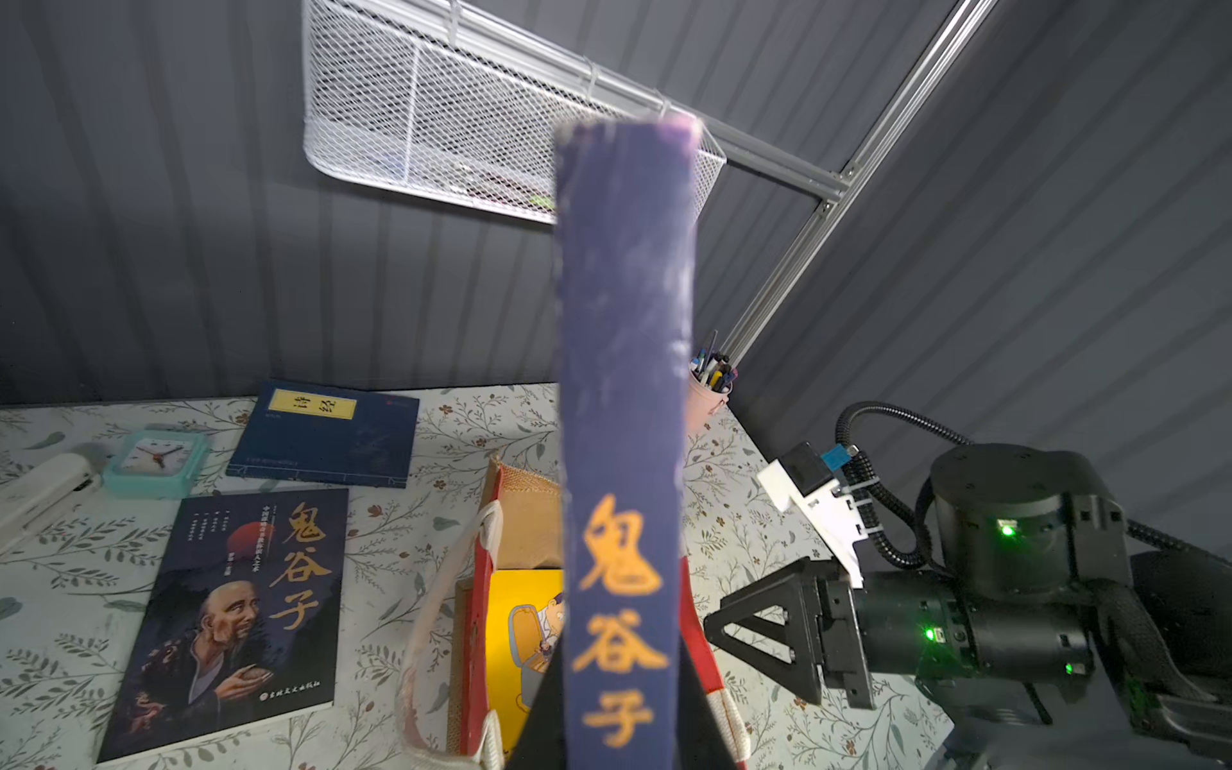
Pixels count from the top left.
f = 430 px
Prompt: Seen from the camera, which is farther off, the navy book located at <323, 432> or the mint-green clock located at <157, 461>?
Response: The navy book.

